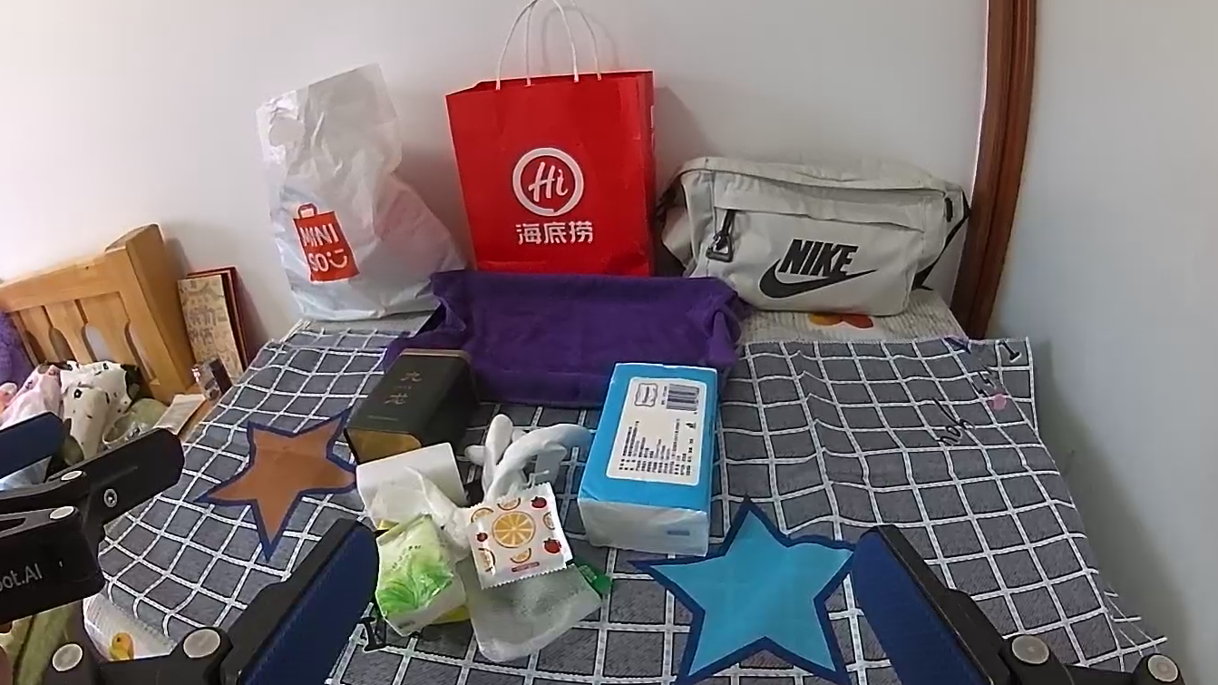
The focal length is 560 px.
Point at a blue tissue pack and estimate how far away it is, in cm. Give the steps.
Location: (652, 454)
Edges: (589, 453), (714, 462)
Apparent size = √((714 - 589)² + (462 - 453)²) = 125 px
True size ≈ 9.0 cm
Depth = focal length × true size / apparent size = 560 × 9.0 / 125 = 40.3 cm
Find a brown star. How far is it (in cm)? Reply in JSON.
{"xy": [289, 466], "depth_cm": 46.9}
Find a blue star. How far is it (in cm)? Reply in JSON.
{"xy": [758, 593], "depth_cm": 34.9}
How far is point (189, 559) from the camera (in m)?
0.367
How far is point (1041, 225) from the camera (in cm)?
56.3
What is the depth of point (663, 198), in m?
0.712
